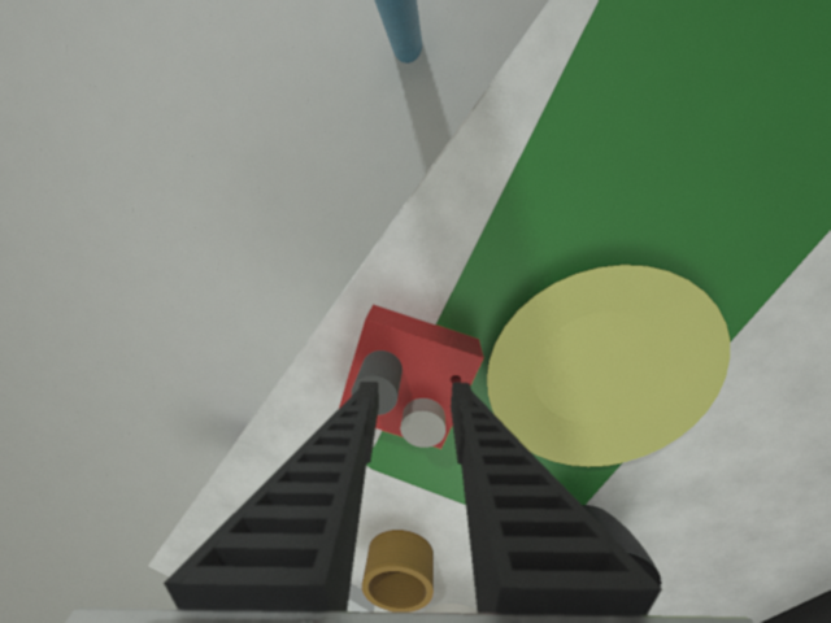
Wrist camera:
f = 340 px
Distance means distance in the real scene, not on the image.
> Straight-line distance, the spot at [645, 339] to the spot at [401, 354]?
24.4 cm.
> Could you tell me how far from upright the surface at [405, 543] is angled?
0°.
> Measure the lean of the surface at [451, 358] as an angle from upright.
90°.
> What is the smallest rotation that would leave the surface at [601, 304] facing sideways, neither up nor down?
71°.
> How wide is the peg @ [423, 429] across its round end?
4.3 cm.
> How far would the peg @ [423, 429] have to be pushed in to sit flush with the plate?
2.0 cm.
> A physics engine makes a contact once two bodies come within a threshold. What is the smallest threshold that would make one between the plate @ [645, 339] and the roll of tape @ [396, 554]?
21.2 cm.
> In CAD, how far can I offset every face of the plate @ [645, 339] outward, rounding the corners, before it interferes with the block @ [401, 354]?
1.3 cm.
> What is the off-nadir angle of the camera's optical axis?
22°.
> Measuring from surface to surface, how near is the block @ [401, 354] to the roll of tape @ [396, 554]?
18.8 cm.
